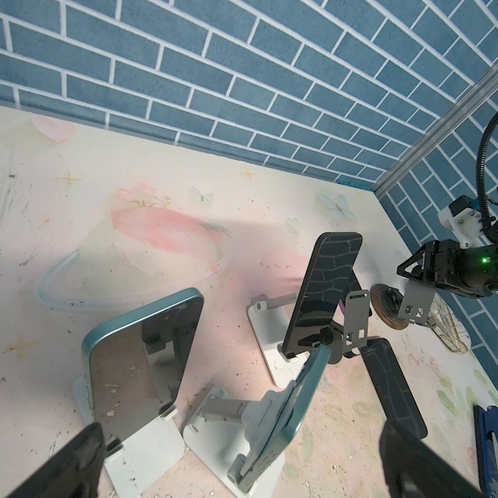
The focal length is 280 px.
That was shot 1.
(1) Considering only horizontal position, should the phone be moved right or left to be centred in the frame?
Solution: Left.
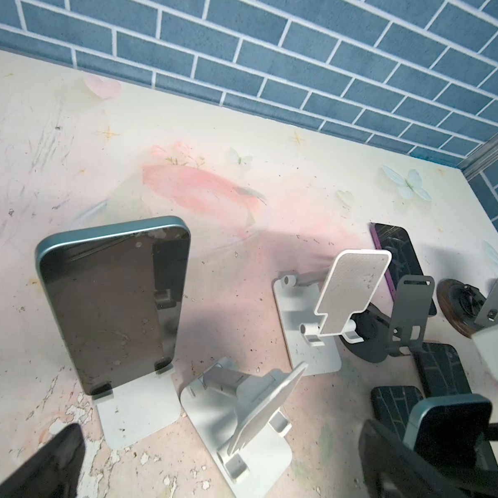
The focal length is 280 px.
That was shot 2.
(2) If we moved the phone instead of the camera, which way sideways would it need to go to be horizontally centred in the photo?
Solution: Right.
